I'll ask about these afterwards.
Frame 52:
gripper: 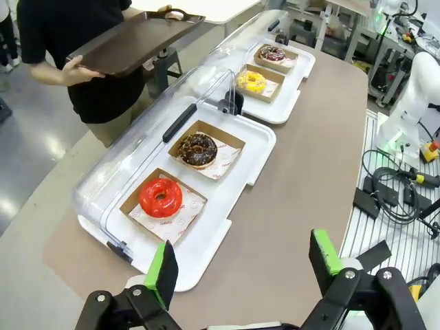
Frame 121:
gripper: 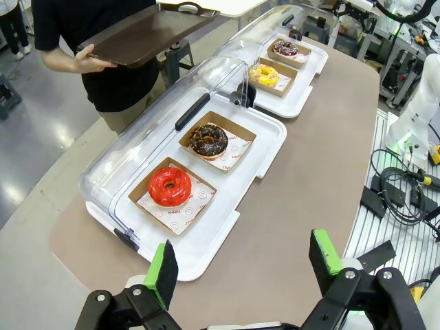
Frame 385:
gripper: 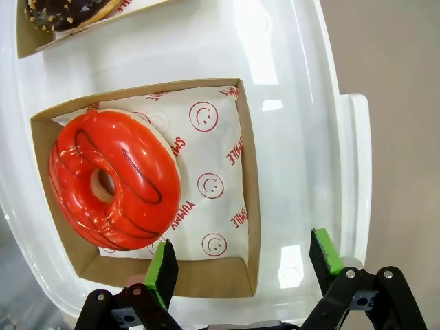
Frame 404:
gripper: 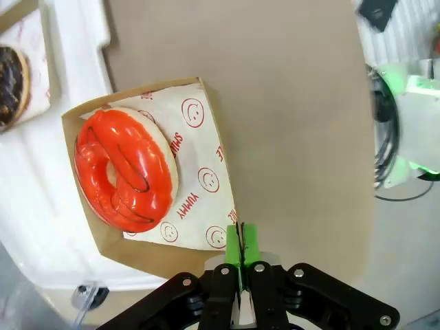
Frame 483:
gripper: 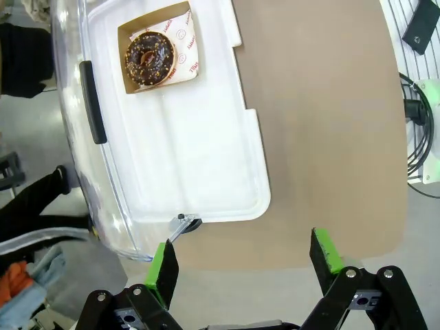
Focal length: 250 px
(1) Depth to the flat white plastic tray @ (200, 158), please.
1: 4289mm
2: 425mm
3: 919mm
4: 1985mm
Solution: 2
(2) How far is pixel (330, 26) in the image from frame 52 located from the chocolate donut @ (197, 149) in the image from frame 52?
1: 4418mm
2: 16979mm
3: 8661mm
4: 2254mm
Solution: 4
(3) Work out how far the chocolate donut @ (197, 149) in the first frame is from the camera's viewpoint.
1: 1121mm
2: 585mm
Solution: 2
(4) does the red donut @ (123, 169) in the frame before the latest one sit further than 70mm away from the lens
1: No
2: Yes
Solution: 2
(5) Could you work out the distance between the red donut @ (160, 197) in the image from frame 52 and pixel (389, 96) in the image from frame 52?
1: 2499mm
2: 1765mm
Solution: 1
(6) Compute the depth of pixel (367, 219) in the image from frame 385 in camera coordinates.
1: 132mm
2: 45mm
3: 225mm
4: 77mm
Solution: 1
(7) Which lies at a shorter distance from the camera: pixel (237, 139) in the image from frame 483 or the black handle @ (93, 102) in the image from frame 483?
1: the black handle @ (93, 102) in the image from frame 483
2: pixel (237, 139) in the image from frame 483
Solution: 1
